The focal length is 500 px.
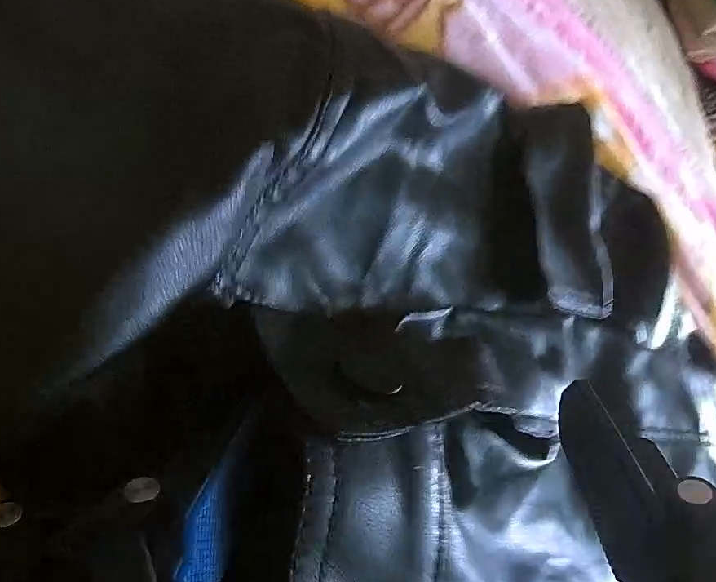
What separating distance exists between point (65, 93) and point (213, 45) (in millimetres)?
46

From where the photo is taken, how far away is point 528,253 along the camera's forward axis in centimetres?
21.5

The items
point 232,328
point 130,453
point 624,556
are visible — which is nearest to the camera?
point 624,556

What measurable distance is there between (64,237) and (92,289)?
0.51 inches

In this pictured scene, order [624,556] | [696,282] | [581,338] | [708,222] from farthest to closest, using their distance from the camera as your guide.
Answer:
1. [708,222]
2. [696,282]
3. [581,338]
4. [624,556]

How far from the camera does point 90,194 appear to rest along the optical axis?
0.098m

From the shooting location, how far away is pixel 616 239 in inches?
11.25

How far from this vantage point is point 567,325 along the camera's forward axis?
217mm

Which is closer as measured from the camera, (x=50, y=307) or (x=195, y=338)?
(x=50, y=307)

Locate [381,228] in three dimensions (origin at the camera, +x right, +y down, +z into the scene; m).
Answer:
(0.008, -0.020, 0.165)

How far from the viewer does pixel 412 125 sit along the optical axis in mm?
169

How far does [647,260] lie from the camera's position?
29.2 centimetres

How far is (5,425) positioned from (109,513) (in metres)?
0.033

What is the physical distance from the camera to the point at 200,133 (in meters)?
0.117

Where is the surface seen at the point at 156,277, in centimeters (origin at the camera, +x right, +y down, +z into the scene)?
(-4.4, -0.3, 10.4)

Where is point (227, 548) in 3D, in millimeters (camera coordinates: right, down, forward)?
(-25, 48, 84)

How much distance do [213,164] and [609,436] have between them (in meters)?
0.104

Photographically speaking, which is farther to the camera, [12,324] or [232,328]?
[232,328]

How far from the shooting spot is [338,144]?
144 millimetres

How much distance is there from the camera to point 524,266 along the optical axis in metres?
0.213

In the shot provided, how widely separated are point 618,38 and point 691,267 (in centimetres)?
45.7

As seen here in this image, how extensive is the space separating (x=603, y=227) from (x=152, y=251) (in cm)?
27.2

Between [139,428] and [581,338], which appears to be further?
[581,338]
